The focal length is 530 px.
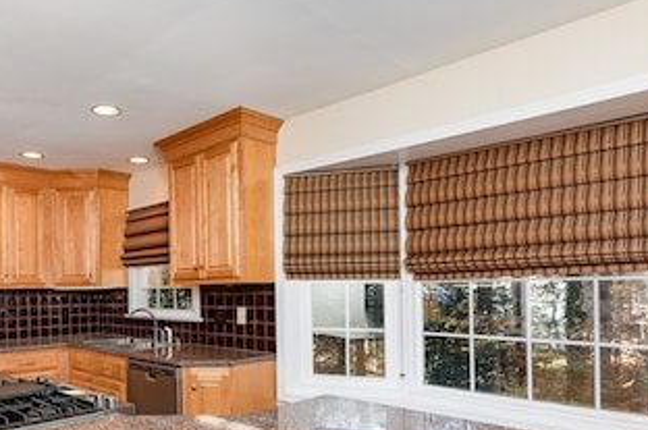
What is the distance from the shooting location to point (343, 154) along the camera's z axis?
3.06 meters

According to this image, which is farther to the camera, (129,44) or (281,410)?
(129,44)

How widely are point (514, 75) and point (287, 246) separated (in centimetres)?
144

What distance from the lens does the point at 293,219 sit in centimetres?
328

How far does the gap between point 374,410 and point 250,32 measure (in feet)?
5.05

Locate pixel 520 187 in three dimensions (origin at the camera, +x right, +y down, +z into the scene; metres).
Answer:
(0.84, -0.09, 2.69)

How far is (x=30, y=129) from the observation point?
3.16 m

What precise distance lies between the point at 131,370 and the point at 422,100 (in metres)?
2.39

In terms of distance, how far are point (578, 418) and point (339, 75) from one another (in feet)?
6.21

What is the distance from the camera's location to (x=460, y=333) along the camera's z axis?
2896 mm

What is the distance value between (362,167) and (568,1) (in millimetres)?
1208

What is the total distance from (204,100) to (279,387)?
1.77 metres

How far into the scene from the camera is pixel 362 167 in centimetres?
318

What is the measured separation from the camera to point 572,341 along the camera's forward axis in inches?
102

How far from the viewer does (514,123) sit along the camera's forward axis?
2.53m

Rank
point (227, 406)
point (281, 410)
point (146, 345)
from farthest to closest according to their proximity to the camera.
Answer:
point (146, 345) → point (227, 406) → point (281, 410)

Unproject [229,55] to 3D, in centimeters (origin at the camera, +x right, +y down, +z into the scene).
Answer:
(-44, -69, 244)

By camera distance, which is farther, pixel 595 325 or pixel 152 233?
pixel 152 233

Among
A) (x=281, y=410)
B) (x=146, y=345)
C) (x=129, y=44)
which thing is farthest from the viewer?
(x=146, y=345)

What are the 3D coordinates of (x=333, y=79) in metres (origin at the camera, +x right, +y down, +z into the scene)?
(0.01, -0.65, 2.84)

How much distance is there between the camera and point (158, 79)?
261 cm

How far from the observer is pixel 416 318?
3.02 metres

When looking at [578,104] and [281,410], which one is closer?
[281,410]
